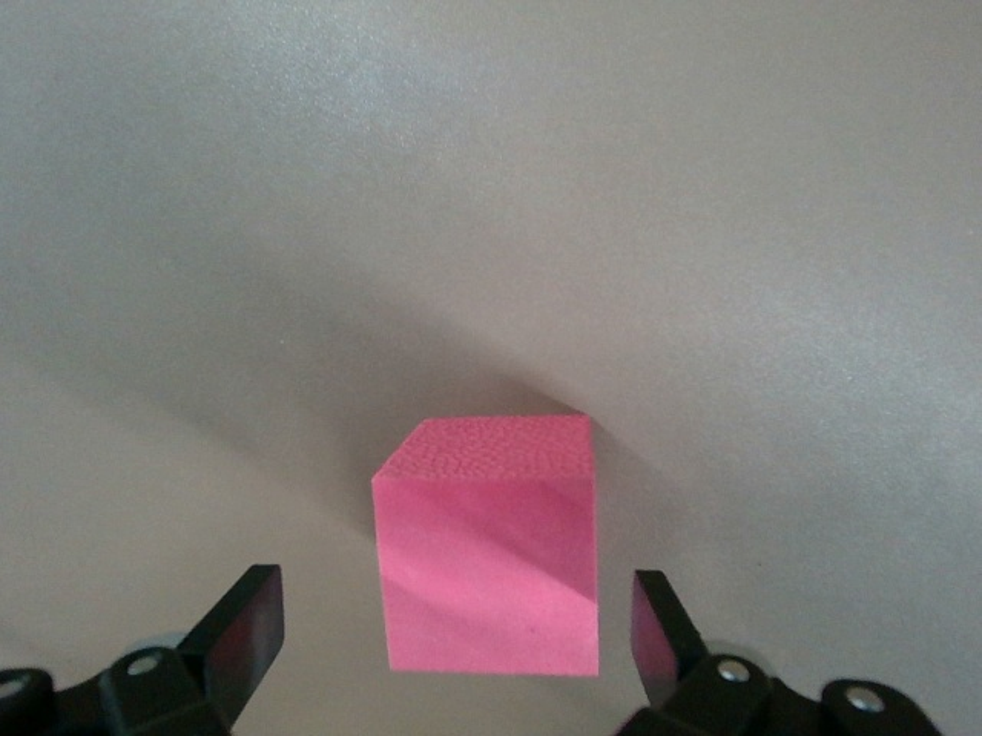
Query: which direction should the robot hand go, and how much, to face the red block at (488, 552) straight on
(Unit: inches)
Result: right by 0.3 and up by 0.6
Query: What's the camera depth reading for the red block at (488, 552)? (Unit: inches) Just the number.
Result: 6.3
